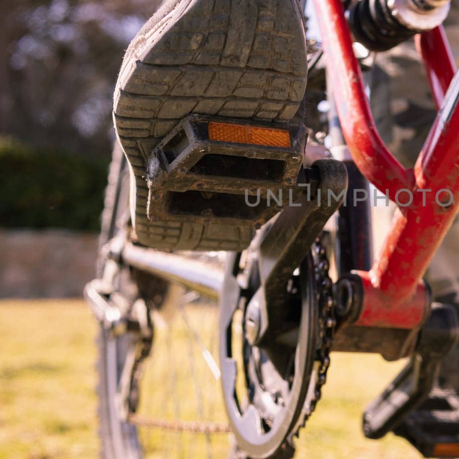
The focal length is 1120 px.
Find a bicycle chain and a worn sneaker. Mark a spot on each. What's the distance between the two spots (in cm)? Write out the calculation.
Bicycle chain: pixel (320, 356), depth ≈ 73.1 cm
Worn sneaker: pixel (214, 111), depth ≈ 66.1 cm
Gap in the image plane ≈ 16.5 cm
Depth gap = 73.1 − 66.1 = 7.0 cm
Distance = √(gap in the image plane² + depth gap²) = √(16.5² + 7.0²) = 17.9 cm
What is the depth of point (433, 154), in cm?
72.2
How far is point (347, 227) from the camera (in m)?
0.805
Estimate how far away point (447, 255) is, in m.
0.945
